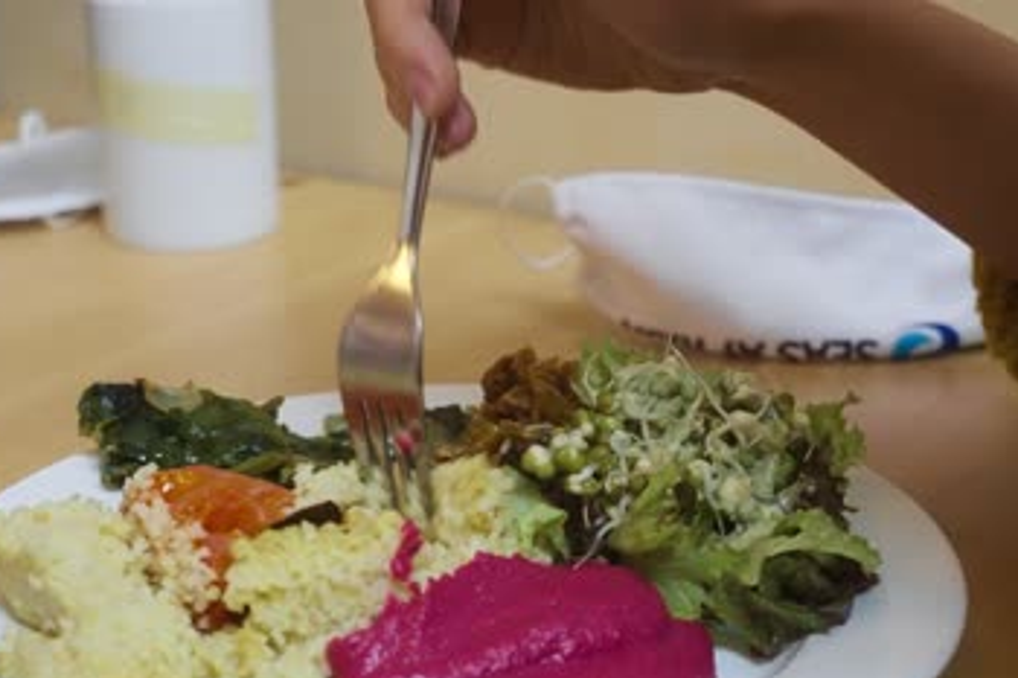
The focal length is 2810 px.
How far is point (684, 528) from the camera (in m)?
0.805
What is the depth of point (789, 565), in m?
0.792
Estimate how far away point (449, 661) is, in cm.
74.8
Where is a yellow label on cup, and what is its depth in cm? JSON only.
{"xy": [178, 112], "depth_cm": 116.5}
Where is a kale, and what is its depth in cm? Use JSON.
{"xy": [196, 432], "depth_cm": 87.3}
